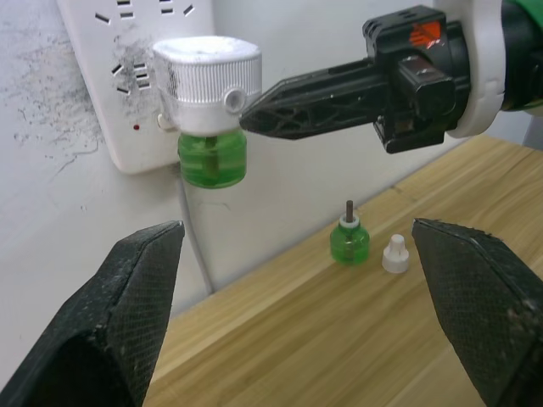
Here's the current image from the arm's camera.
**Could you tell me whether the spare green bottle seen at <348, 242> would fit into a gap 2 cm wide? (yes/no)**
No

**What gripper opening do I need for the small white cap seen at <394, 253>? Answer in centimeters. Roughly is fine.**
3 cm

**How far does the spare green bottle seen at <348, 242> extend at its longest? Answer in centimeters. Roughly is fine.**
7 cm

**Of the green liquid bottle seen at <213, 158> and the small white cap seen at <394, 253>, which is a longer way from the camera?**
The small white cap

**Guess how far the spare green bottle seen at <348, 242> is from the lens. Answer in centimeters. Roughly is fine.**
37 cm

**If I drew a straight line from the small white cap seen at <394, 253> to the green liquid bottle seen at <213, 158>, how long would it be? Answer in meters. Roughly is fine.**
0.25 m

